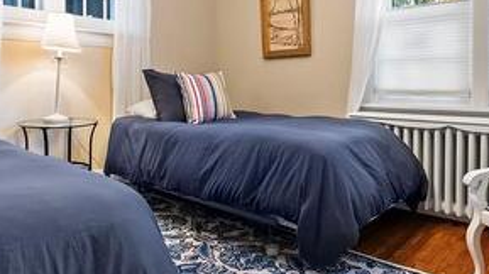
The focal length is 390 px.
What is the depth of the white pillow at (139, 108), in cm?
295.7
